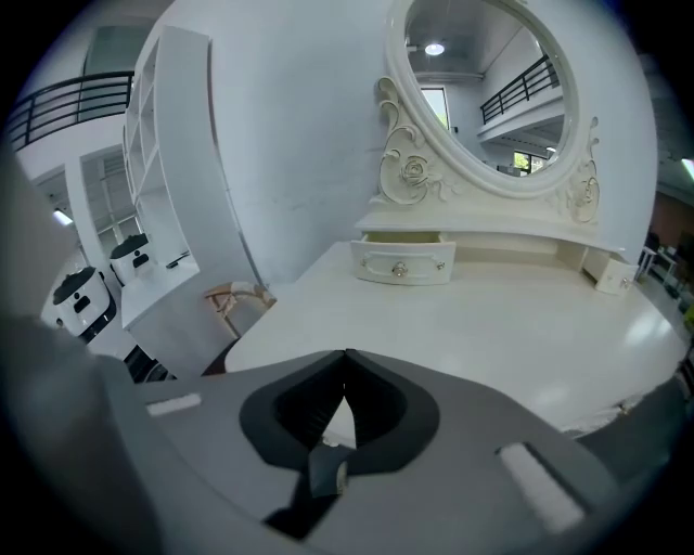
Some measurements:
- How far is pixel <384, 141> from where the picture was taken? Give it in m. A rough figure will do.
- 0.36 meters
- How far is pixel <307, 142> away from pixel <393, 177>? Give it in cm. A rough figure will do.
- 30 centimeters
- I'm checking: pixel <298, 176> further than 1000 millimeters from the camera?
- no
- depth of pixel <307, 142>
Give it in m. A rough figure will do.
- 0.42 meters
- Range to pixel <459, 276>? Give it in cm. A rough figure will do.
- 29 centimeters
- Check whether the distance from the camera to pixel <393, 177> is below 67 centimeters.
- yes
